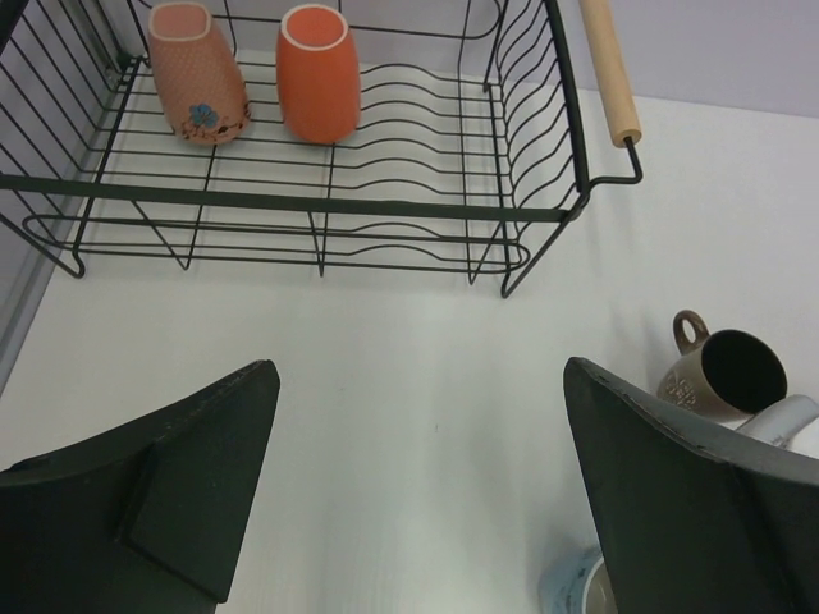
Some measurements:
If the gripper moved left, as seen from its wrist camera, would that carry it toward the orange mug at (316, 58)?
yes
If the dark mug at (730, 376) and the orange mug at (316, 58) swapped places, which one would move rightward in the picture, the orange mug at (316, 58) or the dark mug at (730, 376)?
the orange mug
